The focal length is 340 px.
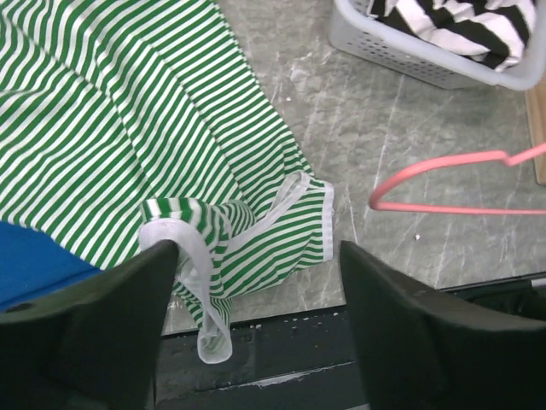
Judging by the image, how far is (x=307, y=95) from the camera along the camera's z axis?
16.20 inches

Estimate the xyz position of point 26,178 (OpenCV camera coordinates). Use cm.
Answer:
(-21.7, -2.6, 29.2)

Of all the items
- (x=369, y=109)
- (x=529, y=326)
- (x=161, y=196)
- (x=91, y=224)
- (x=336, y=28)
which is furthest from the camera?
(x=369, y=109)

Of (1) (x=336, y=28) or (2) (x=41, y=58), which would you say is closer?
(2) (x=41, y=58)

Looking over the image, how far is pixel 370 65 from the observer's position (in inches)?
17.23

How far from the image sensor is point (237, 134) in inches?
14.75

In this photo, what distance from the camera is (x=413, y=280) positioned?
0.097 m

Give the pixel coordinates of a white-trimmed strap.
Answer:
(192, 266)

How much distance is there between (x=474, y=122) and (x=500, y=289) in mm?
241

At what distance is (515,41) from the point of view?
1.091ft

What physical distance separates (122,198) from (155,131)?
2.85 inches

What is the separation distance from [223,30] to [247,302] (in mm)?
301

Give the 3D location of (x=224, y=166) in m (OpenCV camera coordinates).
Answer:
(-0.049, -0.043, 0.350)

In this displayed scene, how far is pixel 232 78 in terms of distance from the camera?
376mm

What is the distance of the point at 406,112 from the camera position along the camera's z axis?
0.448m

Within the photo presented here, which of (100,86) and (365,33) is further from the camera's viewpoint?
(365,33)

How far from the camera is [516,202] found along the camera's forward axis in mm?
491

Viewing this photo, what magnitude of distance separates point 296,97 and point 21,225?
12.31 inches
